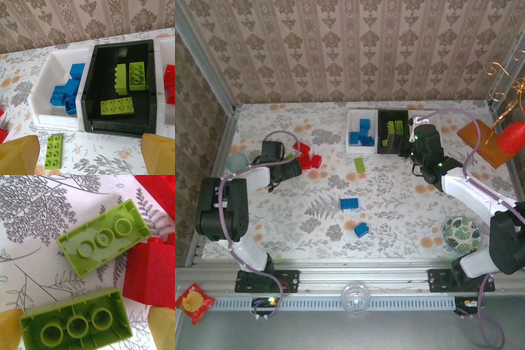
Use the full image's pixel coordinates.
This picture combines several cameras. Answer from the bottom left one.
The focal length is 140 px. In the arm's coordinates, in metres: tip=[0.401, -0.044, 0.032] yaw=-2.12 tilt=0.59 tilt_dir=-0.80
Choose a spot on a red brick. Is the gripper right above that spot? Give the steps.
Red brick: at (157, 273)
Where the gripper would land: (85, 314)
Gap right in the image ≈ 0.041 m
Gap up in the image ≈ 0.026 m
Image right, in the arm's axes = (cos(yaw), sin(yaw)) = (cos(-2.12), sin(-2.12)) = (-0.522, -0.853)
Image up, in the arm's axes = (-sin(yaw), cos(yaw)) = (0.853, -0.522)
Move = gap right · image right + gap up · image up = 0.041 · (-0.522, -0.853) + 0.026 · (0.853, -0.522) = (0.001, -0.049) m
Goal = tip + move = (0.401, -0.044) + (0.001, -0.049) = (0.402, -0.093) m
Distance to move = √(0.001² + (-0.049)²) = 0.049 m
Lined up (within 0.02 m)? 0.049 ≥ 0.02, so no
